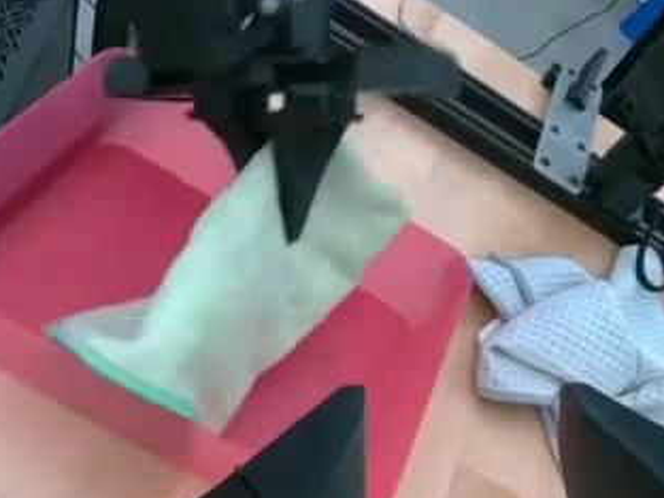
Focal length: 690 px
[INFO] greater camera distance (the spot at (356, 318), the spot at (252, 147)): spot at (356, 318)
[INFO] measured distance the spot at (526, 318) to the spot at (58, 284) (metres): 0.292
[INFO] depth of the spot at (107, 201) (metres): 0.436
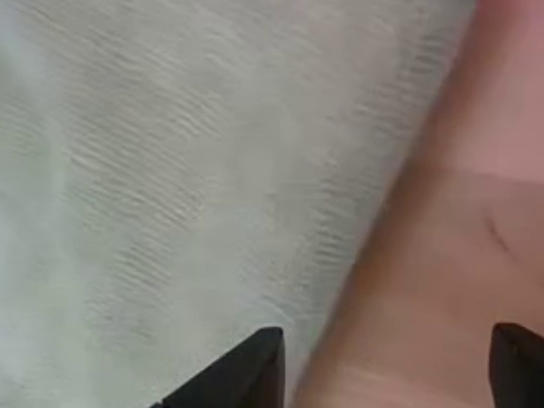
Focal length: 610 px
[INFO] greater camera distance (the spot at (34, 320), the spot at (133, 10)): spot at (34, 320)
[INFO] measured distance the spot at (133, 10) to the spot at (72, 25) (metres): 0.023
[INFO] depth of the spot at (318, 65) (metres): 0.134
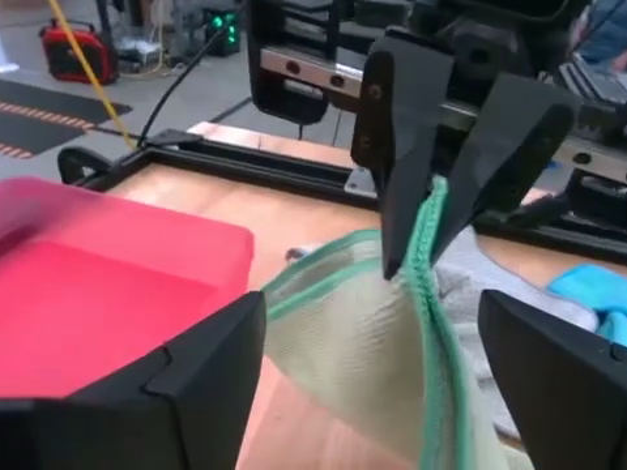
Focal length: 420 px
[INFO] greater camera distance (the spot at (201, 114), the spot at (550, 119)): spot at (201, 114)
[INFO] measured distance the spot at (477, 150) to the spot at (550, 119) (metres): 0.028
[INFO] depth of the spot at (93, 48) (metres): 3.494
